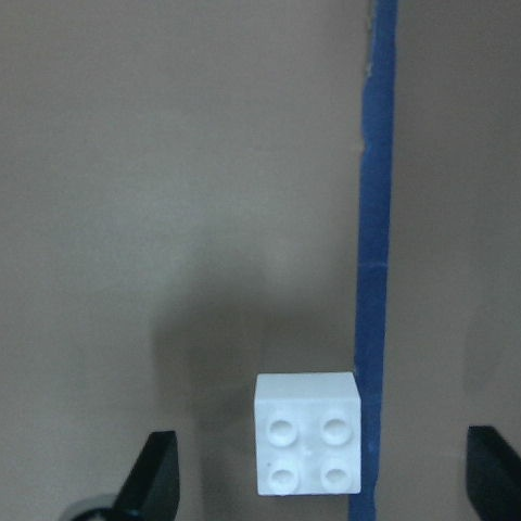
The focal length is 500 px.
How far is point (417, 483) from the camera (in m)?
0.177
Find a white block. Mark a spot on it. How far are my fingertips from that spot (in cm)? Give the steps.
Where the fingertips would meet: at (318, 443), depth ≈ 16.0 cm
White block: at (306, 411), depth ≈ 15.0 cm
Forward = object depth − fingertip depth = 15.0 − 16.0 = -1.0 cm
Right of the fingertips ≈ -0.4 cm
Down from the fingertips ≈ -1.3 cm
Straight-line distance = √(forward² + right² + down²) = √((-1.0)² + (-0.4)² + (-1.3)²) = 1.7 cm
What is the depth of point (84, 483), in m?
0.177
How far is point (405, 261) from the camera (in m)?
0.162
